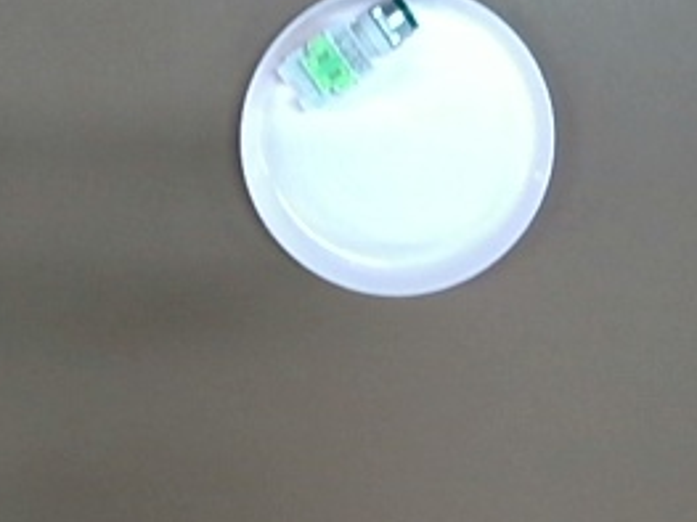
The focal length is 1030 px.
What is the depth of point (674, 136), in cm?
61.8
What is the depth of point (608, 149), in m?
0.620
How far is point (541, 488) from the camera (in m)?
0.656
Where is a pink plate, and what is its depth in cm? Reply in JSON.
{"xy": [417, 197], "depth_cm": 62.4}
